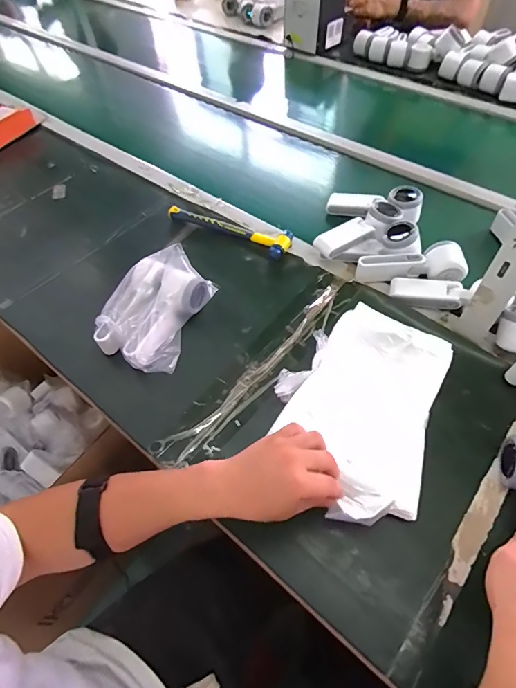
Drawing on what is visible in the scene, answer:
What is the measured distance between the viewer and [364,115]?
5.610 feet

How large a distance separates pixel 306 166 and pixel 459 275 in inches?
62.73

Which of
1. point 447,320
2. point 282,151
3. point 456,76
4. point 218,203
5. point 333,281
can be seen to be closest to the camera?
point 447,320

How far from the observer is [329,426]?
0.470m

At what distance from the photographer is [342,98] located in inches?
65.49

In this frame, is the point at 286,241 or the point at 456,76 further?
the point at 456,76

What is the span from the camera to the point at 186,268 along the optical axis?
2.000ft

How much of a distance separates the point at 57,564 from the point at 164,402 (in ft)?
0.747

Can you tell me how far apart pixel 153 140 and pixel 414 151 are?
3.962 feet

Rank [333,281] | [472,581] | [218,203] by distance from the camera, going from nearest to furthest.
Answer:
[472,581]
[333,281]
[218,203]

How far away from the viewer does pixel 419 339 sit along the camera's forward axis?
528mm

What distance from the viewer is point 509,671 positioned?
12.15 inches

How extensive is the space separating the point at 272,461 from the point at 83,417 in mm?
617

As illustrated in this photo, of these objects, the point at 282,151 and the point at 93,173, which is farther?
the point at 282,151

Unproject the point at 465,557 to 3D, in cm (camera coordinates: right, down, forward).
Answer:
(22.3, 22.9, 43.3)

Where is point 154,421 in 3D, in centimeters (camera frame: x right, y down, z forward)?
(-14.1, 10.6, 55.1)

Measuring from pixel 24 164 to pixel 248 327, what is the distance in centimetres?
74.2

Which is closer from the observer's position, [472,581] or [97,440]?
[472,581]

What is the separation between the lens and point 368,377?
0.509 m

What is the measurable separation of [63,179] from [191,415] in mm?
637

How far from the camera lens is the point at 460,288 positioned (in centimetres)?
60.7

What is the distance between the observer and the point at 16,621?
83.5cm

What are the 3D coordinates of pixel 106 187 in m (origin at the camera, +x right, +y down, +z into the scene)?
(-0.323, -0.335, 0.864)
